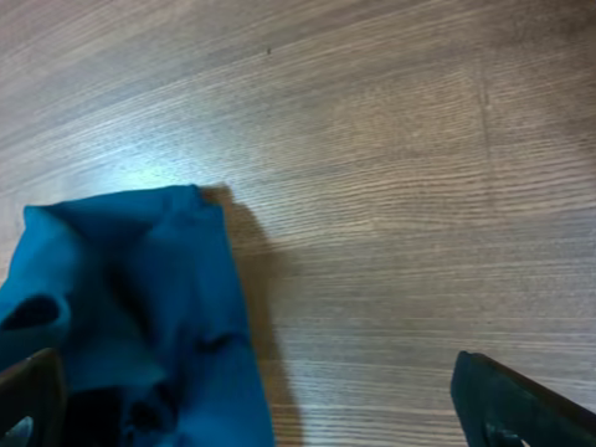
Is the cloth near (118, 293) to your left, gripper-wise? Write 1 for yes and 0 for no. 1
How far in front of the tool tip does the cloth near (118, 293) sit along the gripper's pointing direction, ignoring sideways offset? roughly 7.3 inches
